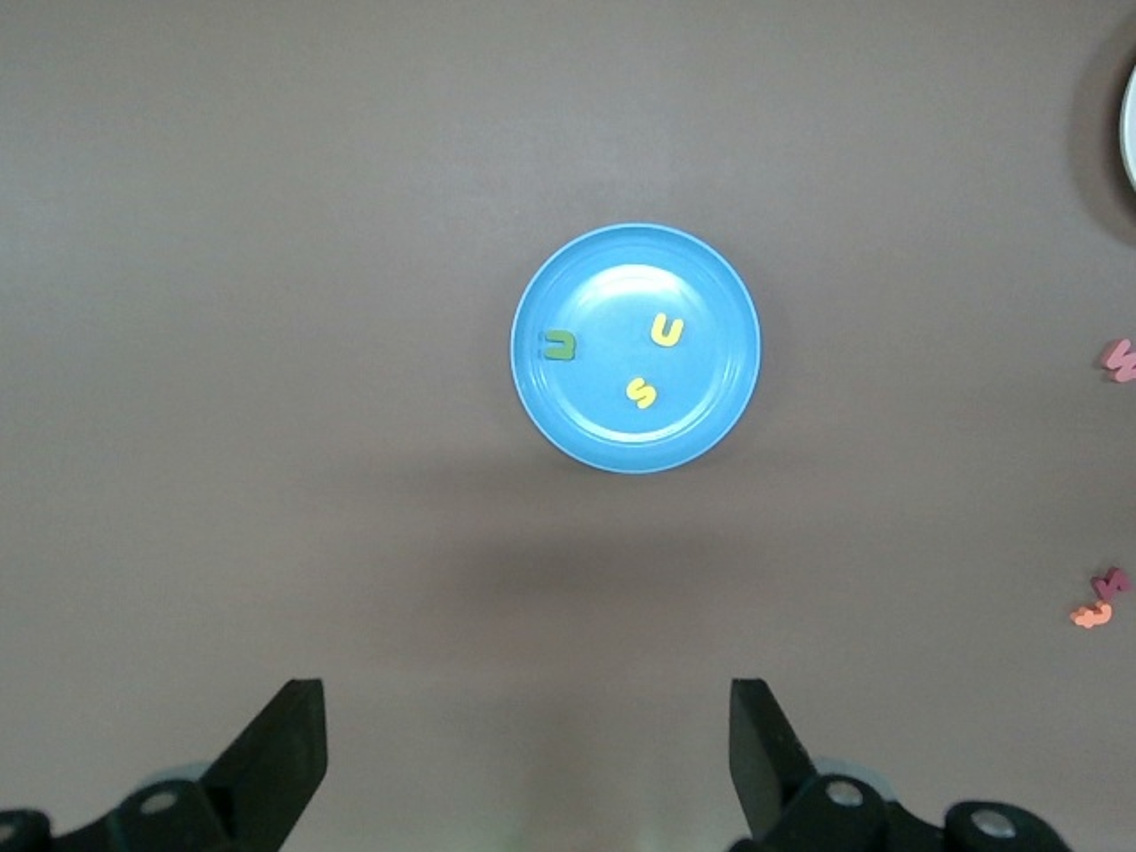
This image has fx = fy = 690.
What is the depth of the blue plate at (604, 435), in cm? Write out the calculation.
Real size: about 19.9 cm
Edge pixels: (510, 349), (762, 349)
Size in pixels = 762 - 510 = 252 px
Depth = focal length * real size / size in pixels = 690 * 19.9 / 252 = 54.5 cm
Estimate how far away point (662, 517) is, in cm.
59.5
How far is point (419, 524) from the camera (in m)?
0.602
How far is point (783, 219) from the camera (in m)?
0.546
